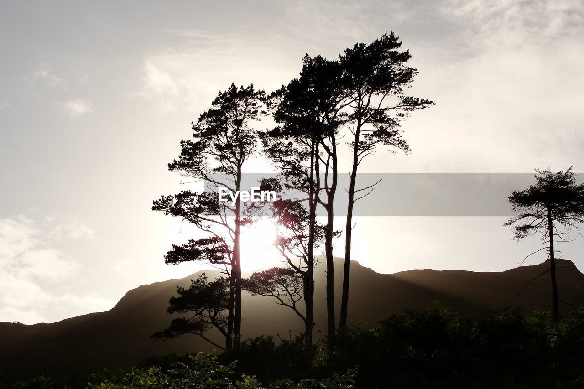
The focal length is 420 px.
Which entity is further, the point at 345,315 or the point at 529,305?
the point at 529,305

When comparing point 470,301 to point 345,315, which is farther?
point 470,301

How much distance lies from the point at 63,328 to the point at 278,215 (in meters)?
55.6

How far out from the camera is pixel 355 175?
1927 cm

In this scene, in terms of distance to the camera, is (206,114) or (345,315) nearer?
(345,315)

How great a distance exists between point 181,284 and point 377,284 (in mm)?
32011

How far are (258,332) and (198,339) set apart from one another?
7245 mm

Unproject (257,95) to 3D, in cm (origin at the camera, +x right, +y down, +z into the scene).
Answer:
(-185, -534, 2272)

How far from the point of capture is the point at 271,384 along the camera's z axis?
698 cm

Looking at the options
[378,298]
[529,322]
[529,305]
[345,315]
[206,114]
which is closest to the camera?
[529,322]

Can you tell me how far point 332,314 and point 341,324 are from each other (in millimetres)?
868

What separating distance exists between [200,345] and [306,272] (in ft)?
111

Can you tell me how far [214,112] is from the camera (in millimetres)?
22812

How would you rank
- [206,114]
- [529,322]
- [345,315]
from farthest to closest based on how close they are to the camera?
[206,114], [345,315], [529,322]

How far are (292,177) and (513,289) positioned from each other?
176 ft

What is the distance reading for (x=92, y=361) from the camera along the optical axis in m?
44.7

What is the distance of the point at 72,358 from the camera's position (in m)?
45.5

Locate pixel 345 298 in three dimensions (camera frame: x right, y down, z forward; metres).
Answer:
(2.32, 4.51, 18.42)

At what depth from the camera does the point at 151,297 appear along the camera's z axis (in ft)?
229

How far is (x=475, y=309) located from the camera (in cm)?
5019

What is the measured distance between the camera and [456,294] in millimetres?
61219

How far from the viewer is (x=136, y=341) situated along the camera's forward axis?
5341 centimetres

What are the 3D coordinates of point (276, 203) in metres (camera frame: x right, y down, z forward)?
(-0.71, 0.40, 19.69)
